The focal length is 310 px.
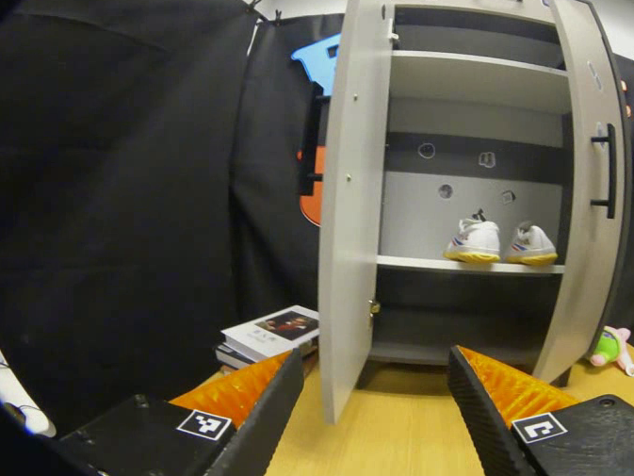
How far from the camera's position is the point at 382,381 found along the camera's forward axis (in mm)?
614

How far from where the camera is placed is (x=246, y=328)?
0.685 meters

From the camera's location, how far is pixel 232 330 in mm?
664

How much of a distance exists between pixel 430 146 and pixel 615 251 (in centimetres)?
52.1

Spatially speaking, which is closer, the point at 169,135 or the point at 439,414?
the point at 439,414

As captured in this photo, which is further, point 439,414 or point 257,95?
point 257,95

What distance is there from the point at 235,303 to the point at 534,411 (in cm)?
112.0

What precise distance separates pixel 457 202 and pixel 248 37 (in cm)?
107.2

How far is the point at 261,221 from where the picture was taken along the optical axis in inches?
41.54

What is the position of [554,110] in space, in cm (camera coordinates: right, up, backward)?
(58.3, 37.2, -52.1)

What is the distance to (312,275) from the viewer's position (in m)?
1.033

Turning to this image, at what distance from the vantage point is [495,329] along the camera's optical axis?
2.082 ft

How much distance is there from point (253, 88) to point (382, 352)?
3.553ft

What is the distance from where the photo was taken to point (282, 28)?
97.3 centimetres

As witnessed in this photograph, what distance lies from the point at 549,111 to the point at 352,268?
70.0cm

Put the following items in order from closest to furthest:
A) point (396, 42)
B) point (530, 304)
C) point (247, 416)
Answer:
1. point (247, 416)
2. point (396, 42)
3. point (530, 304)

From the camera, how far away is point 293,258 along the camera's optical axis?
1.042 meters

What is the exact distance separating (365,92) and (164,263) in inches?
31.14

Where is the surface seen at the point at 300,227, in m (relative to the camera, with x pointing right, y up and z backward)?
(-0.055, 0.039, -1.013)

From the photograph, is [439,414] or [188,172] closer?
[439,414]

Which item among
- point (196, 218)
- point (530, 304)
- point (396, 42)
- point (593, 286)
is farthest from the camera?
point (196, 218)

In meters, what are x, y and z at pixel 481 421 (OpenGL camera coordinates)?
(0.055, -0.080, -0.080)

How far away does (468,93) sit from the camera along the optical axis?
22.72 inches
